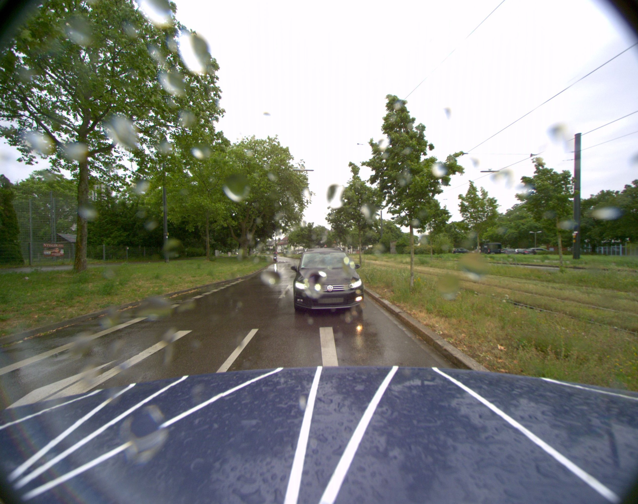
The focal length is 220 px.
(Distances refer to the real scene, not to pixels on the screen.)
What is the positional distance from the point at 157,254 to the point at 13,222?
1234 centimetres

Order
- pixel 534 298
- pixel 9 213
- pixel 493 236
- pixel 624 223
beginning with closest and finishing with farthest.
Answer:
pixel 534 298
pixel 9 213
pixel 624 223
pixel 493 236

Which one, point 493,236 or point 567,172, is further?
point 493,236

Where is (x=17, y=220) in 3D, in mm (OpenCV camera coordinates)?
(-18951, -2141, 14005)

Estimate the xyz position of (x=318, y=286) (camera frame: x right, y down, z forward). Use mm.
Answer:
(-51, 757, 5313)

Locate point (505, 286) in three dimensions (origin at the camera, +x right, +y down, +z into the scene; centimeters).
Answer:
(737, 129, 892)

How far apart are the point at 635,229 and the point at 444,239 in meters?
20.4

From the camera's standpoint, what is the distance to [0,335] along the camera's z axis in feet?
14.8

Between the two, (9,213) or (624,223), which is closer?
(9,213)

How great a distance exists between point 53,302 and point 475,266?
792 inches

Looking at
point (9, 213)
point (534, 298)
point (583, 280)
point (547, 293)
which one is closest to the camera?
point (534, 298)

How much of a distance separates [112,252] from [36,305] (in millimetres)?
17936

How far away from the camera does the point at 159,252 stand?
26.1 metres

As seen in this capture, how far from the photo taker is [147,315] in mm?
6406

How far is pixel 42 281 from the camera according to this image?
27.8 feet

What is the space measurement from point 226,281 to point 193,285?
6.01 feet

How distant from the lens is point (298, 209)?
3199 cm

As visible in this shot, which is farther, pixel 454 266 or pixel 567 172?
pixel 454 266

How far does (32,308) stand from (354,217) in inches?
502

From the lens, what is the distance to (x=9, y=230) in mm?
13587

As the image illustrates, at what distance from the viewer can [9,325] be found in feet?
16.0

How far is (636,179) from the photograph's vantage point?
2648cm

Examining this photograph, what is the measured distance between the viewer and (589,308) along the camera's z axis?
229 inches
